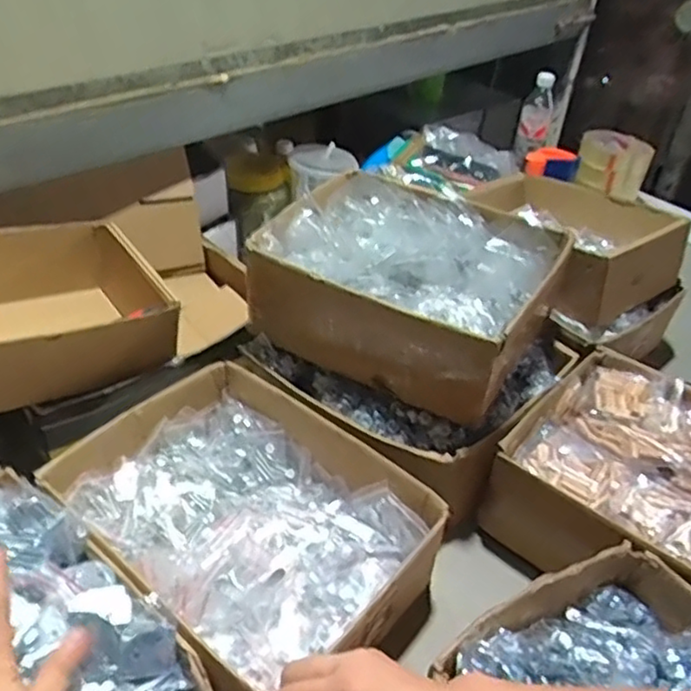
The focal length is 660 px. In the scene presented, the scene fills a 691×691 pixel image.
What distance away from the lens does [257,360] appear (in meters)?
0.785

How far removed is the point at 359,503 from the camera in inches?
27.39

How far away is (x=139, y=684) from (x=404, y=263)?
0.514 metres

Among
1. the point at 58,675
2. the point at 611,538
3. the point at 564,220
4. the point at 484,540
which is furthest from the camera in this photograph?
the point at 564,220

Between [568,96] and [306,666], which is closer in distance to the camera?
[306,666]

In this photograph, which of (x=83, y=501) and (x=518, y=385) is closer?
(x=83, y=501)

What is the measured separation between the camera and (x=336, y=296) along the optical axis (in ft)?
2.287

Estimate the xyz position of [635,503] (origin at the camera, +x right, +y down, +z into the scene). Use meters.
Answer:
(0.302, 0.164, 0.690)

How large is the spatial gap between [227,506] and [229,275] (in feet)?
1.283

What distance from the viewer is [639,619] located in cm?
58.3

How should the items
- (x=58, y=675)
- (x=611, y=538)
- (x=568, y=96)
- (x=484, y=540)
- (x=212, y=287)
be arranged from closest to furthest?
(x=58, y=675) < (x=611, y=538) < (x=484, y=540) < (x=212, y=287) < (x=568, y=96)

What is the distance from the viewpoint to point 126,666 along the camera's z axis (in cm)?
48.9

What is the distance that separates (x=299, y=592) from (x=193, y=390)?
0.258 meters

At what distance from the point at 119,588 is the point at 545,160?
1179 mm

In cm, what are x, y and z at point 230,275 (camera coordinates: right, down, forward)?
(-16.9, -10.3, 97.4)

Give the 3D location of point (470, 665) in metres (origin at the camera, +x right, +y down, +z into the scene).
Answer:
(0.098, 0.251, 0.521)

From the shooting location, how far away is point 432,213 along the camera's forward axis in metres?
0.843

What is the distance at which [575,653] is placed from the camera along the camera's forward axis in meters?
0.529

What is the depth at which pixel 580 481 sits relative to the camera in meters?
0.682

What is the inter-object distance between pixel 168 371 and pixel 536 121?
1.023m

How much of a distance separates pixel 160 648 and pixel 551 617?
0.342 metres

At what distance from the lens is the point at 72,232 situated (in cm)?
84.9
